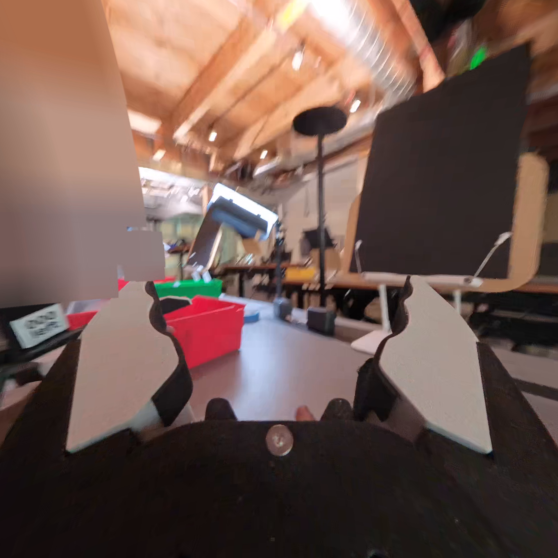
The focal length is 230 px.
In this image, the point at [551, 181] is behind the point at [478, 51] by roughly 2.18 meters.
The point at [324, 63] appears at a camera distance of 3.11 meters.
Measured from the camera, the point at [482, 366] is 0.07 meters away.
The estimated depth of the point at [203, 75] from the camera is 3.14 meters.
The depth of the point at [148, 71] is 3.15 meters.
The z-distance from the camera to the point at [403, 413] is 0.06 meters.
